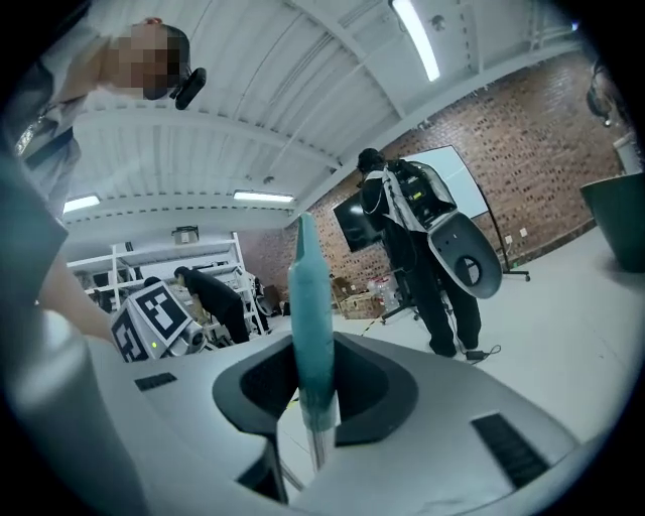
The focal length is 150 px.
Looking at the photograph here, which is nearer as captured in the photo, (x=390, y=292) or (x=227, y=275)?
(x=390, y=292)

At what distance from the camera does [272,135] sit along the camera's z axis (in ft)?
5.63

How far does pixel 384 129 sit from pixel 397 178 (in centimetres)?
229.2

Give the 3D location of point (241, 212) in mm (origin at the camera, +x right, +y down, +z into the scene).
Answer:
(-1748, -992, 3230)

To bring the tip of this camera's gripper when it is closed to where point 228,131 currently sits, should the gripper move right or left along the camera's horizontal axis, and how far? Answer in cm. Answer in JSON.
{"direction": "left", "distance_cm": 102.9}

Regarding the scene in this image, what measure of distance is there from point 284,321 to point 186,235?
9.418 feet

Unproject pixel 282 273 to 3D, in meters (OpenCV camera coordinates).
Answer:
(-1.078, 0.575, 4.649)

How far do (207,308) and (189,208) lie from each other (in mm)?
2354

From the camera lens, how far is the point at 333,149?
2502 mm

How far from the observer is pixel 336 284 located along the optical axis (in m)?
3.18

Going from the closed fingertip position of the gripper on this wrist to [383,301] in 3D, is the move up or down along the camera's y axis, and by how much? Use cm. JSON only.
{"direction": "down", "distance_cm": 62.5}

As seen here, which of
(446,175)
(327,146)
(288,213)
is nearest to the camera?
(446,175)

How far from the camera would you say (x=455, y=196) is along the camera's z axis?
120.3 cm

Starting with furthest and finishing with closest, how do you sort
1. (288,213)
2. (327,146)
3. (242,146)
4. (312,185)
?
(288,213)
(312,185)
(327,146)
(242,146)

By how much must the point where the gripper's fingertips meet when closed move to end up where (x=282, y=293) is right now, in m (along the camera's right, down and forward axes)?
(-1.119, 1.204, 4.693)

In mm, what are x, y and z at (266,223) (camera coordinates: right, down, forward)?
(-1266, -798, 3652)

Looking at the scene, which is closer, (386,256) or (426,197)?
(426,197)

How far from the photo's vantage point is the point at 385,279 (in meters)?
2.09

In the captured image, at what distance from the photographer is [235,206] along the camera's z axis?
9.212 ft

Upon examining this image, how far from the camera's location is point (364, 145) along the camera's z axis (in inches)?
92.59

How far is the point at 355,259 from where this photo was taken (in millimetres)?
2886

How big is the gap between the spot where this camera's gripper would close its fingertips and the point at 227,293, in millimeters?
1600

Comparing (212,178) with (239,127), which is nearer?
(239,127)

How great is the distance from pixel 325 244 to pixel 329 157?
1.78 meters

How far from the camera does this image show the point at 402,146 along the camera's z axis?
193.2 cm

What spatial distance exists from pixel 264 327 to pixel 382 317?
2417 mm

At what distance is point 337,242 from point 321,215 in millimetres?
713
